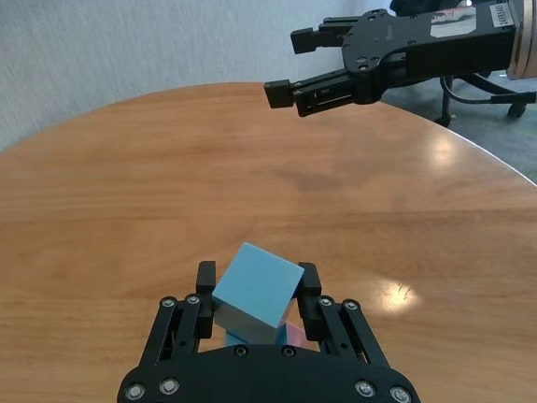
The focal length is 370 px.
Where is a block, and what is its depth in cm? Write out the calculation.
Pixel: (253, 293)
Edge pixels: (236, 335), (273, 254)
Apparent span = sqrt((273 - 236)**2 + (335 - 254)**2) = 89 px
Actual span ~ 4.0 cm
Depth = focal length * actual span / apparent span = 370 * 4.0 / 89 = 16.6 cm
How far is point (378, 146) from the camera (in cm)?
35.5
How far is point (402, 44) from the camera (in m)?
0.23
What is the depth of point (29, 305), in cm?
26.9
